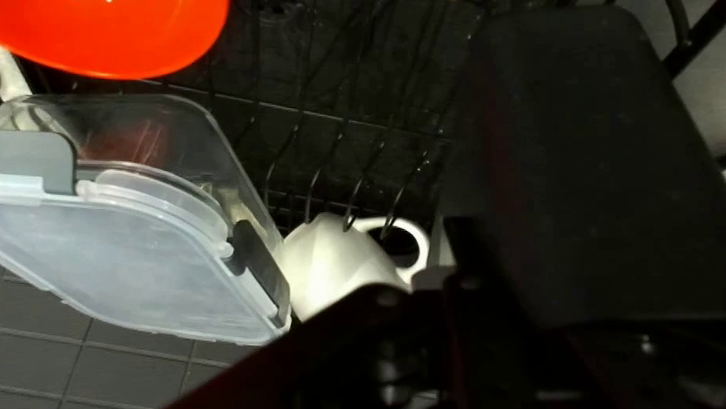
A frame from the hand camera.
The depth of the white mug at x=338, y=256 is 413 mm.
From the lens, the point at x=582, y=24 is about 148 mm away.
The point at x=559, y=65 has a depth from the camera of 140 mm.
The camera's distance to the black utensil holder at x=623, y=178 comes out to 119 mm.
From the viewpoint of this photo, the point at x=129, y=272 is 305 mm away.
